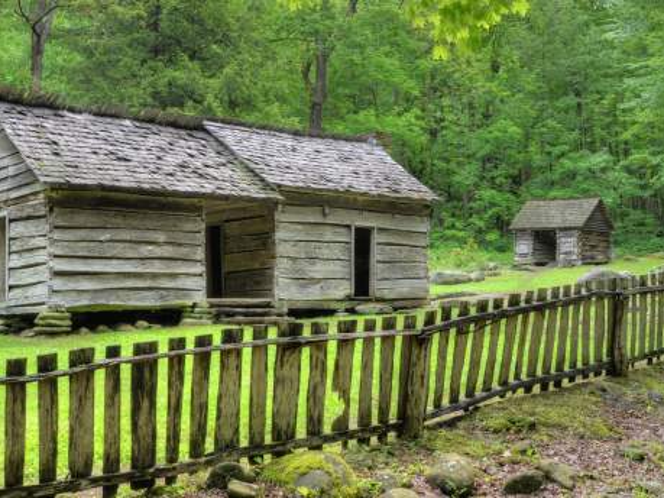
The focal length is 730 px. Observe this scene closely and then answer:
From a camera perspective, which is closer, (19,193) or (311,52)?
(19,193)

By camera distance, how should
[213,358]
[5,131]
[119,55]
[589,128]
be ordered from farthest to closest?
[589,128], [119,55], [5,131], [213,358]

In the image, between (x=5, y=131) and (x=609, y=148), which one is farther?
(x=609, y=148)

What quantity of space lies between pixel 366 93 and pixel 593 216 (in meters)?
18.3

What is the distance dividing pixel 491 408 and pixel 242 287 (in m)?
11.6

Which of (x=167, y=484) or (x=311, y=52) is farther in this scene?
(x=311, y=52)

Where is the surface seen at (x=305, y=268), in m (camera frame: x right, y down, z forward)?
(-0.64, 0.48, 17.96)

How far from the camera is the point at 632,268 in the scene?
33493 millimetres

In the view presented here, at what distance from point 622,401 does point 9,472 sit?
659cm

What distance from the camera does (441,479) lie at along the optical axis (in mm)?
5526

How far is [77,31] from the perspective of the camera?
33.5 m

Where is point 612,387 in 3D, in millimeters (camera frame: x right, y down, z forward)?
(3392, 1670, 8696)

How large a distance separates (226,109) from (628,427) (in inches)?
1142

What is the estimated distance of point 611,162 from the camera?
45.0m

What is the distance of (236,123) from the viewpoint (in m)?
20.8

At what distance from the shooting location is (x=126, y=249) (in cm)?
1548

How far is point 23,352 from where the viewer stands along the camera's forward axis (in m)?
11.8

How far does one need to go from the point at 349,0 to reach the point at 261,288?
30.5 meters

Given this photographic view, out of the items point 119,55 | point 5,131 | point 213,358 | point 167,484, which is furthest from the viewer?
point 119,55

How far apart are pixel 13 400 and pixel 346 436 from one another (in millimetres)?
2718

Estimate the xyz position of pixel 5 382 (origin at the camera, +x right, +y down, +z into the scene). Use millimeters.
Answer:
(-2013, 824, 4512)

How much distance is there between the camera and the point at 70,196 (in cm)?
1482

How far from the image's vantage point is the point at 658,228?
151ft
